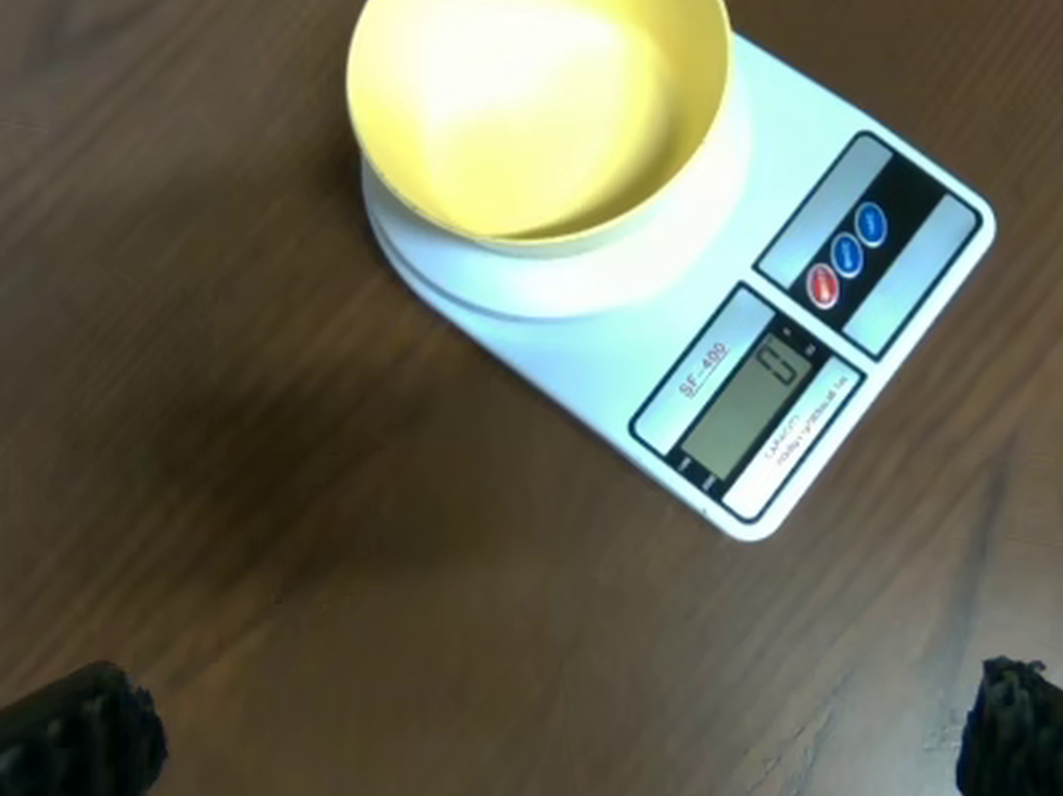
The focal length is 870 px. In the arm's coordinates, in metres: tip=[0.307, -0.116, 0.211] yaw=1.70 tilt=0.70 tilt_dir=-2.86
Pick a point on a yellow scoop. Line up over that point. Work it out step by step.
Yellow scoop: pixel (539, 62)
Spot straight below the gripper: (638, 659)
Error right in the image ~ -0.031 m
Error up in the image ~ 0.206 m
Image right, in the arm's axes = (cos(yaw), sin(yaw)) = (cos(1.70), sin(1.70)) = (-0.129, 0.992)
Image up, in the arm's axes = (-sin(yaw), cos(yaw)) = (-0.992, -0.129)
Move = error right * image right + error up * image up = -0.031 * (-0.129, 0.992) + 0.206 * (-0.992, -0.129) = (-0.200, -0.057) m
New position = tip + move = (0.307, -0.116) + (-0.200, -0.057) = (0.107, -0.173) m
Length of the move = sqrt((-0.200)**2 + (-0.057)**2) = 0.208 m
Lined up already (within 0.02 m)? 0.208 >= 0.02, so no
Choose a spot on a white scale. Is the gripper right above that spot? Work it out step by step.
White scale: pixel (723, 334)
Spot straight below the gripper: (638, 659)
Error right in the image ~ 0.032 m
Error up in the image ~ 0.112 m
Image right, in the arm's axes = (cos(yaw), sin(yaw)) = (cos(1.70), sin(1.70)) = (-0.129, 0.992)
Image up, in the arm's axes = (-sin(yaw), cos(yaw)) = (-0.992, -0.129)
Move = error right * image right + error up * image up = 0.032 * (-0.129, 0.992) + 0.112 * (-0.992, -0.129) = (-0.115, 0.017) m
New position = tip + move = (0.307, -0.116) + (-0.115, 0.017) = (0.192, -0.099) m
Length of the move = sqrt((-0.115)**2 + 0.017**2) = 0.116 m
Lined up (within 0.02 m)? 0.116 >= 0.02, so no
